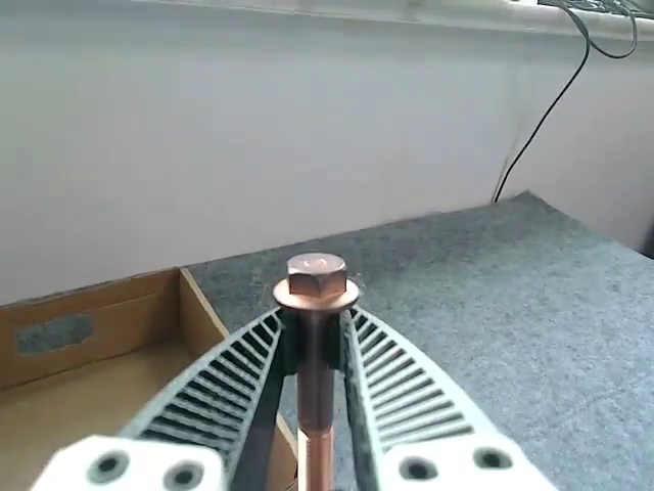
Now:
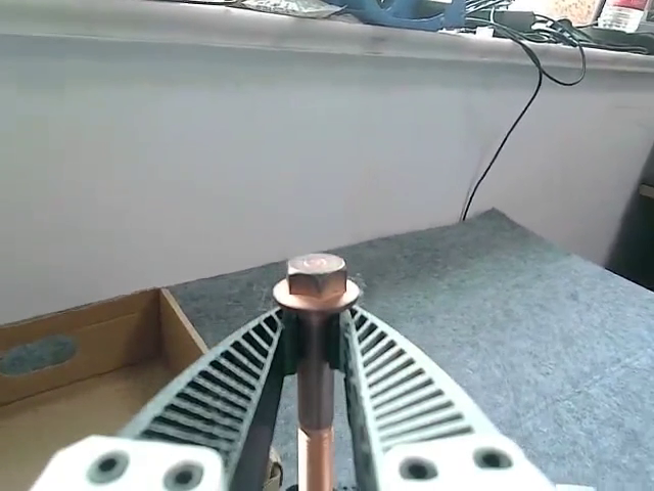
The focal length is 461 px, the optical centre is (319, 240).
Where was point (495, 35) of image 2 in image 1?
[540, 2]
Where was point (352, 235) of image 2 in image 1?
[378, 216]
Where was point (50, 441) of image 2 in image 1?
[67, 422]
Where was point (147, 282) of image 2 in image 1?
[166, 261]
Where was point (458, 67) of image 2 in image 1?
[499, 36]
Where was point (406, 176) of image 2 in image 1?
[438, 154]
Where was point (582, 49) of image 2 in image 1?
[634, 19]
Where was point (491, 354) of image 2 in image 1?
[526, 346]
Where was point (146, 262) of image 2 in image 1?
[167, 239]
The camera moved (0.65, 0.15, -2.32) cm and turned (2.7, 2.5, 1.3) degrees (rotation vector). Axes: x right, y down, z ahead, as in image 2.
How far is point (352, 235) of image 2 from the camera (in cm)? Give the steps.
Same point in image 1: (378, 216)
Lens distortion: small
Without the rotation = (378, 216) rotated by (-2.7, -2.5, -1.3) degrees = (357, 237)
Parallax in x = 357 - 352 = 5 px, too small to triangulate
Estimated depth ≈ 62.3 cm
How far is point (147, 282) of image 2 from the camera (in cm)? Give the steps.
Same point in image 1: (166, 261)
Lens distortion: small
Without the rotation = (166, 261) rotated by (-2.7, -2.5, -1.3) degrees = (144, 287)
Parallax in y = 287 - 282 = 5 px, too small to triangulate
Estimated depth ≈ 48.3 cm
